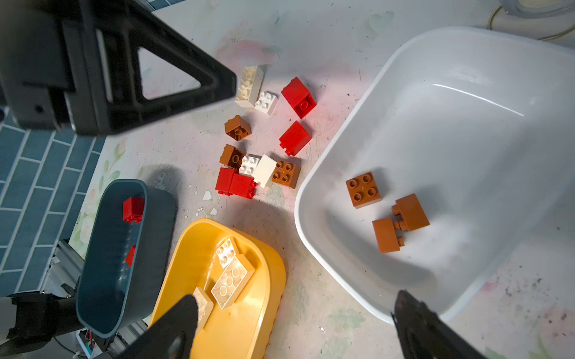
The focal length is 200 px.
The way the white tray at [458, 127] must go, vertically in the frame, to land at the yellow tray at [234, 335] is down.
For the white tray at [458, 127] to get to the yellow tray at [234, 335], it must be dragged across the image to the left.
